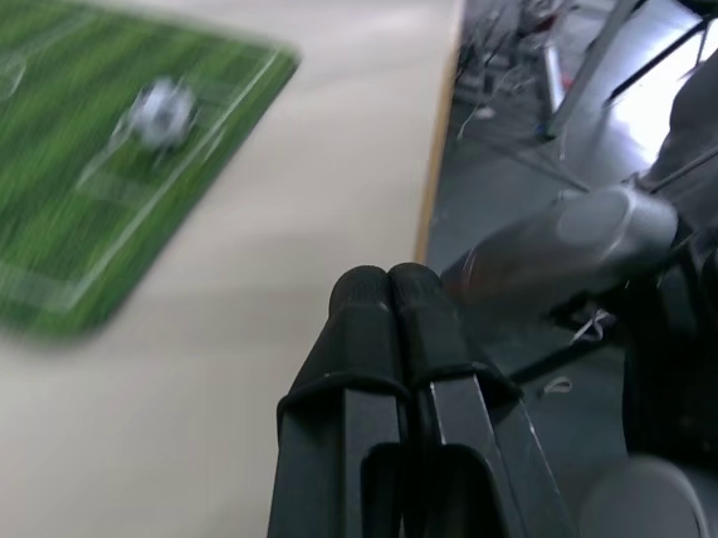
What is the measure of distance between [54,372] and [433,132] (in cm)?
16.9

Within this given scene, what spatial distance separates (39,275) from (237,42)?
0.546 feet

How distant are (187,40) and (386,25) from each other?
0.12 meters

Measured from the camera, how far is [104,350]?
0.12 meters

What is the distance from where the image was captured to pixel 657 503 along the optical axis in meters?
0.26

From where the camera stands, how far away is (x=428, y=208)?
0.18 m

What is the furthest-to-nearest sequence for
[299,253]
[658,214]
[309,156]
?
[658,214]
[309,156]
[299,253]

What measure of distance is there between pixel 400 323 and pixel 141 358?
0.08 m

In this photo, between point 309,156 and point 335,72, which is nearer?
point 309,156

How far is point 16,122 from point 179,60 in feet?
0.26

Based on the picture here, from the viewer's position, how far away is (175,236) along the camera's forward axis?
0.16 metres

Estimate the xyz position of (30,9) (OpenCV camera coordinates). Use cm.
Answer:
(-17.0, -13.5, 24.8)

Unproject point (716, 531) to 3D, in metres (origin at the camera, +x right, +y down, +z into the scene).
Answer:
(0.166, 0.122, 0.233)

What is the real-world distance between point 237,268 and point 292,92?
0.11m

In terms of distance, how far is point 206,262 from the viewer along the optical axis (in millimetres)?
150

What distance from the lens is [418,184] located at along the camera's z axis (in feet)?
0.62

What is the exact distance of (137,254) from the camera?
14.7 cm

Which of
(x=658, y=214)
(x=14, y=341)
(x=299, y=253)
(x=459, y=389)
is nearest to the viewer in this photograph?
(x=459, y=389)

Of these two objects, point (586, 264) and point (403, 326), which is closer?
point (403, 326)

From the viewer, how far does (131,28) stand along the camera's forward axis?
9.70 inches

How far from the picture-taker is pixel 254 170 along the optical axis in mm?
182

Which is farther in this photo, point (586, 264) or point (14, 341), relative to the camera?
point (586, 264)

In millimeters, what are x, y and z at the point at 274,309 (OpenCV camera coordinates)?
(-24, 12, 141)
